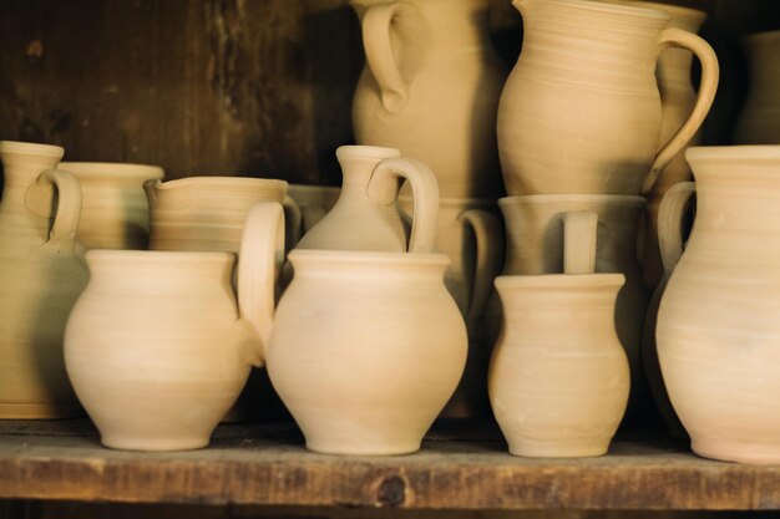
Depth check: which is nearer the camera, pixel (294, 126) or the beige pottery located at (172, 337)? the beige pottery located at (172, 337)
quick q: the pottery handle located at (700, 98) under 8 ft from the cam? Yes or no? yes
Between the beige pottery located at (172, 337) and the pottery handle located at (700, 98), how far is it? 1.2 ft
